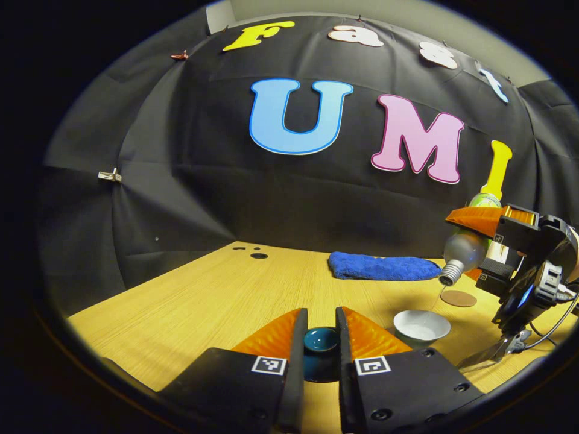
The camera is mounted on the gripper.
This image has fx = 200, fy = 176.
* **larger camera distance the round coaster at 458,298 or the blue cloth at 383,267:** The blue cloth.
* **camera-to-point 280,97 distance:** 51.7 centimetres.
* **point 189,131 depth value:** 57.2 centimetres.
